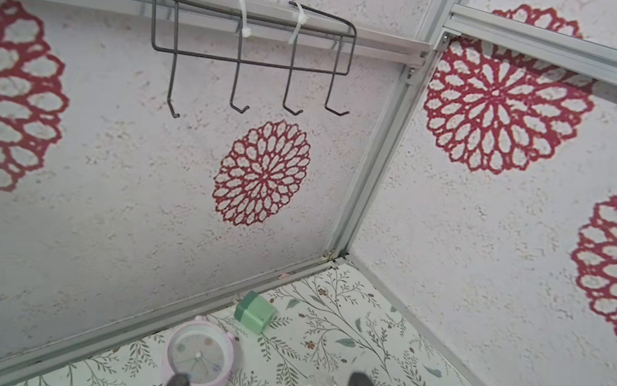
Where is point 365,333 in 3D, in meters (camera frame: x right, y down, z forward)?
(0.084, 0.204, 0.543)

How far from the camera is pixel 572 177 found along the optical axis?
1.494ft

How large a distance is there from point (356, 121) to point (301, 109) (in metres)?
0.121

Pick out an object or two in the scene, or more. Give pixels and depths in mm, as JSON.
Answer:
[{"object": "pink alarm clock", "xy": [199, 360], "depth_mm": 395}, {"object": "green box", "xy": [255, 312], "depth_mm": 478}]

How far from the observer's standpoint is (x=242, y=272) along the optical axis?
60.0 centimetres

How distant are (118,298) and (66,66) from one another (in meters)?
0.302

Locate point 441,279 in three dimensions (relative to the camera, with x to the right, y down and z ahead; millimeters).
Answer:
(214, 133, 589)

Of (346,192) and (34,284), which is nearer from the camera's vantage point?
(34,284)

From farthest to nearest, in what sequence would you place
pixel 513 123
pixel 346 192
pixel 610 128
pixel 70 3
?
pixel 346 192
pixel 513 123
pixel 610 128
pixel 70 3

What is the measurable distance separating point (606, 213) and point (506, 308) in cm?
17.0

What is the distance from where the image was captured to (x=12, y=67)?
0.837 ft

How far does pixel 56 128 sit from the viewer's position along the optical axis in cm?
29.8

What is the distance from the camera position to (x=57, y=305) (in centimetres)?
39.7

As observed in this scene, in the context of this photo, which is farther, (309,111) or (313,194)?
(313,194)

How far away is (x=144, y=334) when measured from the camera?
429 mm

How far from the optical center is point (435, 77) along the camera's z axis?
558 millimetres

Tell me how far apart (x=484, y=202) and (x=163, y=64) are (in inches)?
18.15

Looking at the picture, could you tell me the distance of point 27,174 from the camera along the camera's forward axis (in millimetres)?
302
